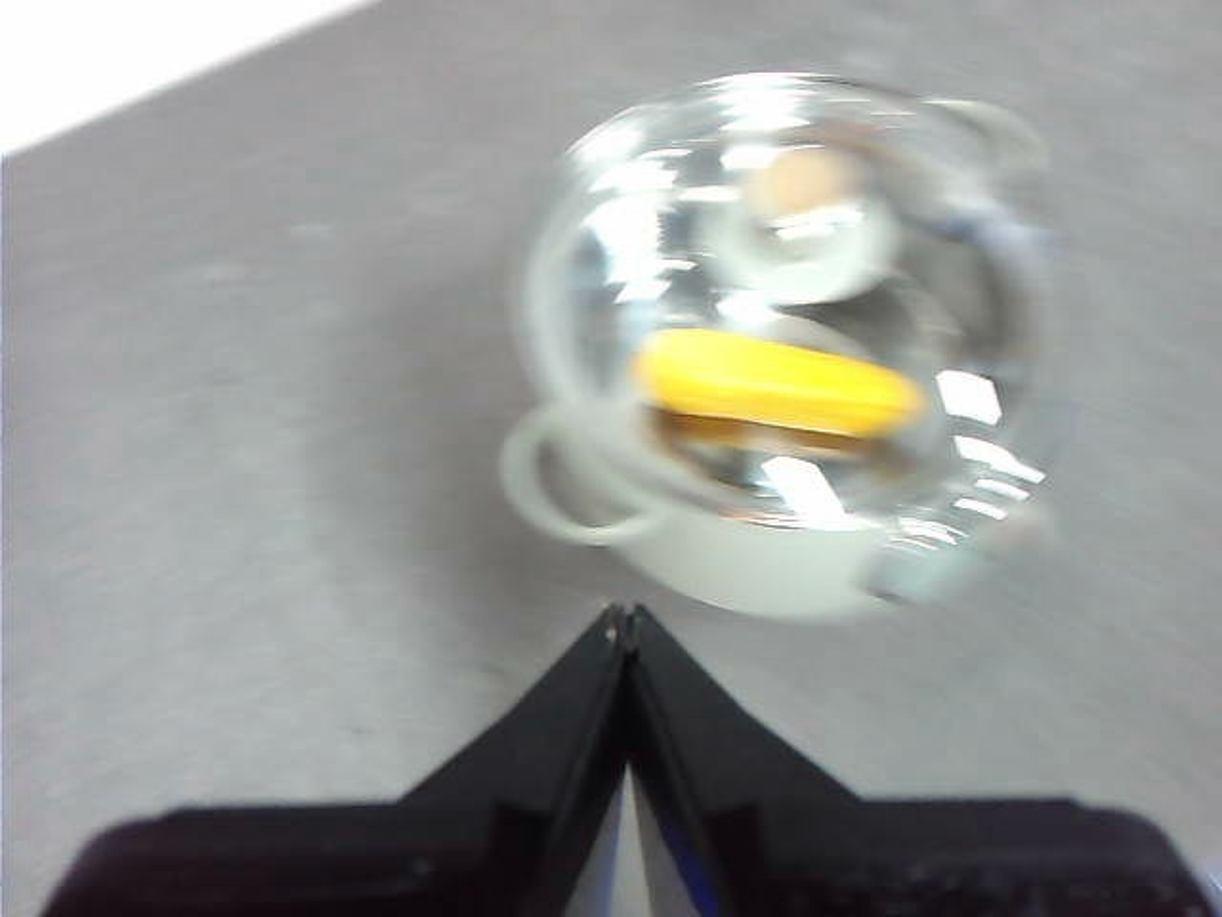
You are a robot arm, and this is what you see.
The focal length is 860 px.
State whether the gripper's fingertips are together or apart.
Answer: Together at the tips
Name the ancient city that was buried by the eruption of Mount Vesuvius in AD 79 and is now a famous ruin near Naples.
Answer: The city was Pompeii.
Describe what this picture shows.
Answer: A blurry view past a dark gripper shows a shiny silver pot with pale looped handles and a long yellow object seen at its top, on a grey surface.
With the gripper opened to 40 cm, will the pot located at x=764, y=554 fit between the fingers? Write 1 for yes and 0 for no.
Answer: 1
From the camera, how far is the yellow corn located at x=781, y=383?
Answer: Approximately 41.8 cm.
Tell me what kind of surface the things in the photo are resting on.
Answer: They are on a plain grey surface.
